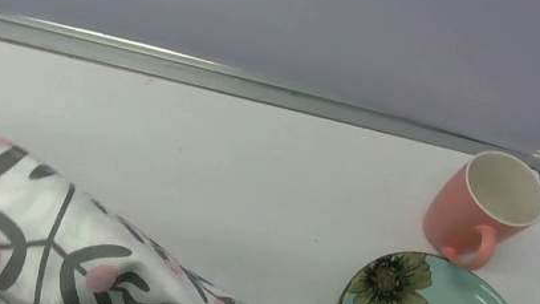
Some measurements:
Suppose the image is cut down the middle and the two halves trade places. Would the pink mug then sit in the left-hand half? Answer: yes
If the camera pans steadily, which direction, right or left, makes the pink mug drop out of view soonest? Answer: left
